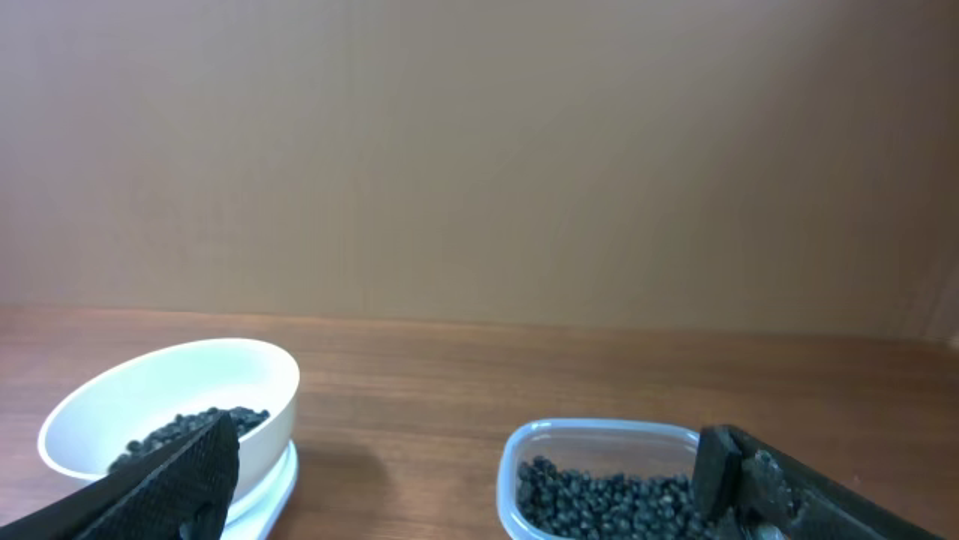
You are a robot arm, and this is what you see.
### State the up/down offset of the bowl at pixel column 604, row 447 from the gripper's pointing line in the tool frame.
Down 0.207m.

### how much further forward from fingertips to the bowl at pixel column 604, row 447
Approximately 0.210m.

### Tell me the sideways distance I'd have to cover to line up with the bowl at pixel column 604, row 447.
Right 0.098m.

